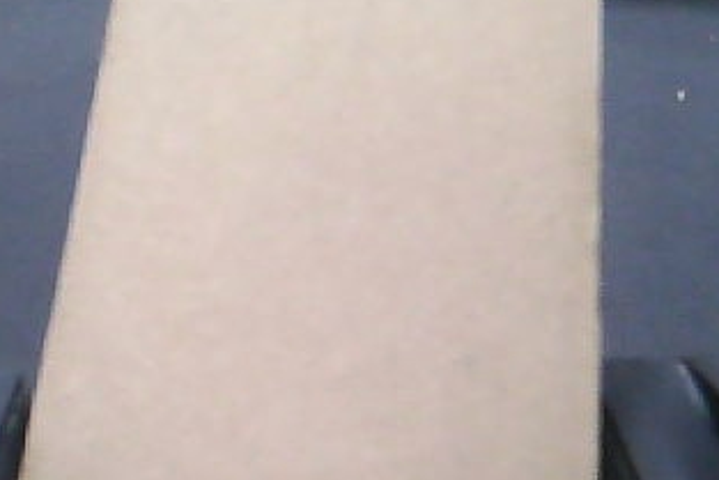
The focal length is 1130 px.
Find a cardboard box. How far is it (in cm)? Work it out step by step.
Location: (345, 145)
Endpoints: (81, 166), (598, 169)
Size in pixels = √((598 − 81)² + (169 − 166)²) = 517 px
True size ≈ 4.2 cm
Distance = focal length × true size ÷ size in pixels = 1130 × 4.2 ÷ 517 = 9.2 cm
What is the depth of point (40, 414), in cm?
9.0
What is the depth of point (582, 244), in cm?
9.0
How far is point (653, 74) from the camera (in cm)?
87.9
